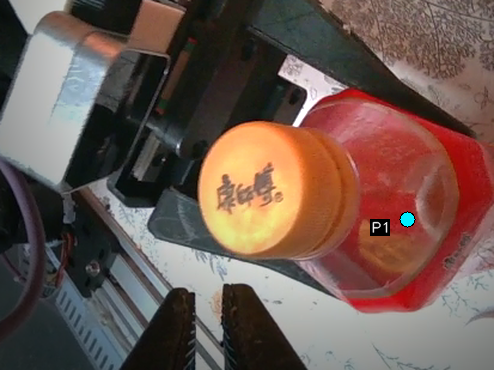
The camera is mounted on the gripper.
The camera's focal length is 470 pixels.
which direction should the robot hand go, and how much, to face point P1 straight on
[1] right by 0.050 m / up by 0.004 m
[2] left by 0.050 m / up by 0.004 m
[1]
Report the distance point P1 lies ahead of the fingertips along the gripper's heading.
0.025 m.
